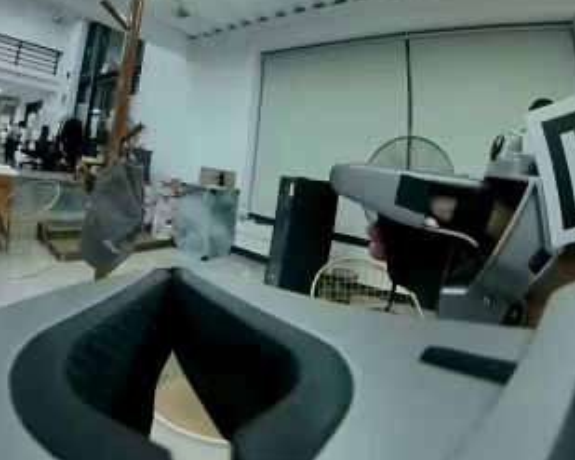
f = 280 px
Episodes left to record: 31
Need the closer of the surface at (36, 120) and the surface at (337, 75) to the camera. Reply in plain English.
Answer: The nearer one is the surface at (337, 75).
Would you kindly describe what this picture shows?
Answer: A gripper with black fingers is in the foreground of a bright indoor room, with a hand on a grey device at the right, a wooden coat rack with a grey item hanging on it at the left, and a fan in front of large pale blinds.
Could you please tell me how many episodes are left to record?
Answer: There are 31 episodes left to record.
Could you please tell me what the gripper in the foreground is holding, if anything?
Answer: The gripper does not appear to be holding anything.
How much distance separates the camera from the spot near (131, 41)? Reply in plain English.
Answer: I'd estimate 0.51m.
How far does the surface at (209, 71) lie from the point of view of this shot? Reply in plain English.
Answer: Close to 3.81m.
How far does the surface at (151, 12) lie from the point of view of this shot? Reply in plain English.
Answer: It's about 2.75m away.
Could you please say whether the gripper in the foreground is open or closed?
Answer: Closed, with its fingertips together.
